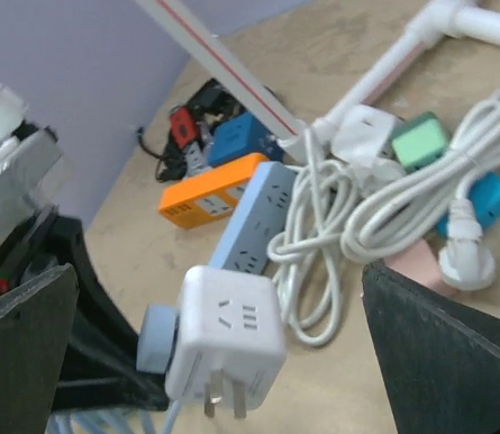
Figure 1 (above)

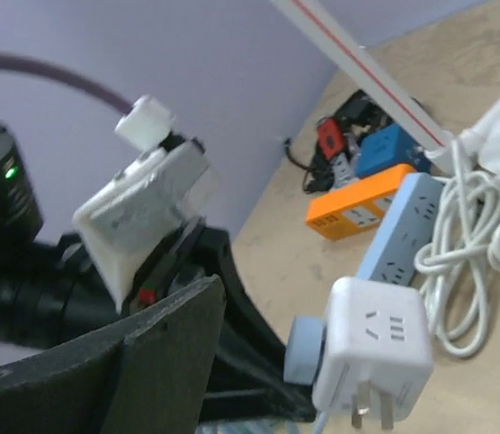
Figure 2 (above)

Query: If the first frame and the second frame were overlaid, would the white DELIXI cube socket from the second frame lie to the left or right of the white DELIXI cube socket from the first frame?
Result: right
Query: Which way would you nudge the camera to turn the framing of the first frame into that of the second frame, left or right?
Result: left
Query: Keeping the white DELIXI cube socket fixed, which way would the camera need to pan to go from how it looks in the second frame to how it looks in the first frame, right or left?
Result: right
